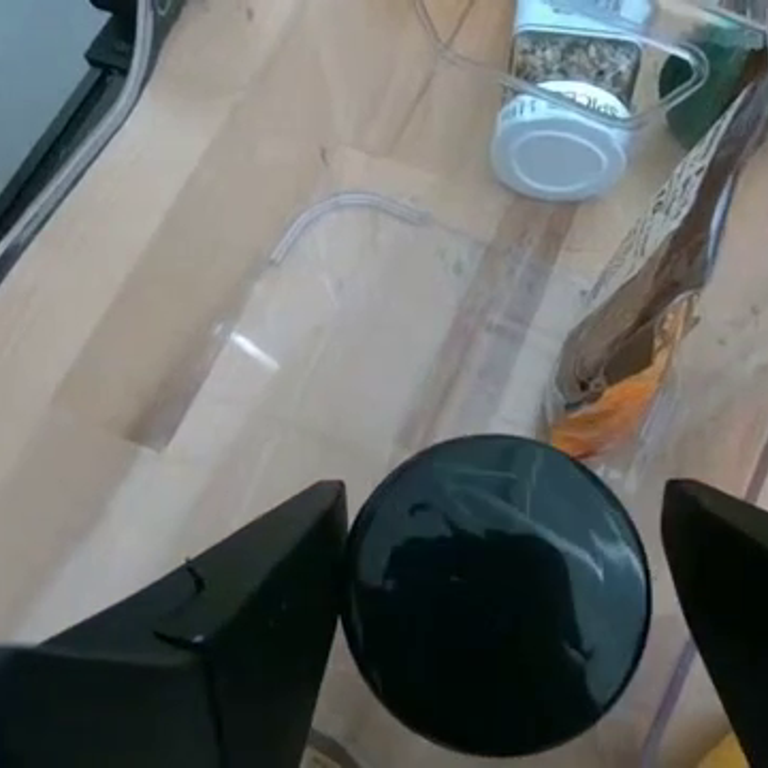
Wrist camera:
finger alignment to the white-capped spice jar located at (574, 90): 0.032 meters to the right; 0.067 meters up
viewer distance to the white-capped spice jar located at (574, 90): 0.214 meters
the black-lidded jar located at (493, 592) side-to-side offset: 0.003 meters to the left
